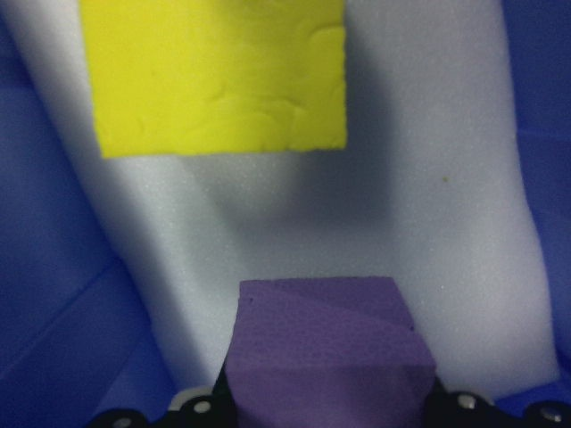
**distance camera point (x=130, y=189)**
Roughly 16.6 cm

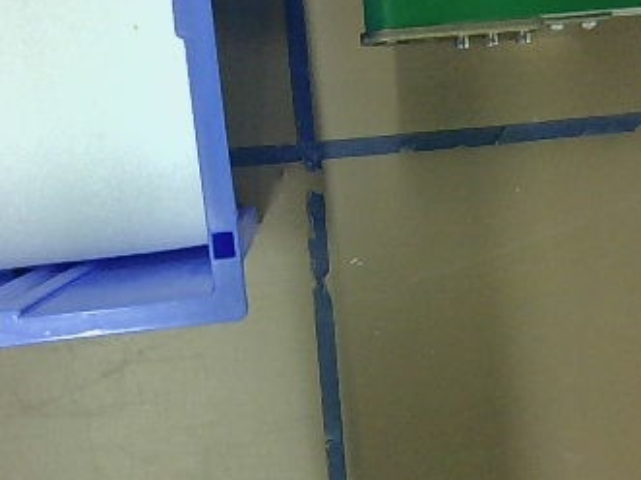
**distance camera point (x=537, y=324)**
Roughly 48.6 cm

